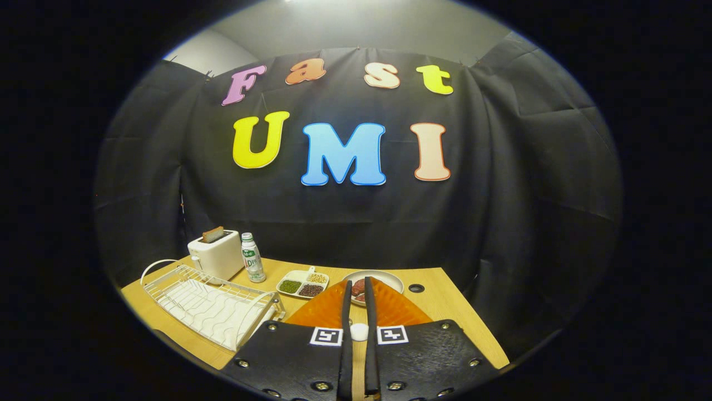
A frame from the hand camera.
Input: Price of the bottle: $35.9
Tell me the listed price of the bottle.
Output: The bottle is listed at $35.9.
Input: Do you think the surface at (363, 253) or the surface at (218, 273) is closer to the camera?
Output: The surface at (218, 273) sits closer.
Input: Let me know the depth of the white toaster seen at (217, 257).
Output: It's roughly 41.8 centimetres from the lens.
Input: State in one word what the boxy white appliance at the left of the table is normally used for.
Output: Toasting
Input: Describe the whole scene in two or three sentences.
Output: A wide-angle view shows a light wooden table in front of black curtains decorated with large colourful letters reading "Fast UMI". On the table are a white toaster with bread in it, a bottle, a white rack, a divided dish of small food items and a round plate. A black and orange gripper with square markers reaches in from the bottom of the view.
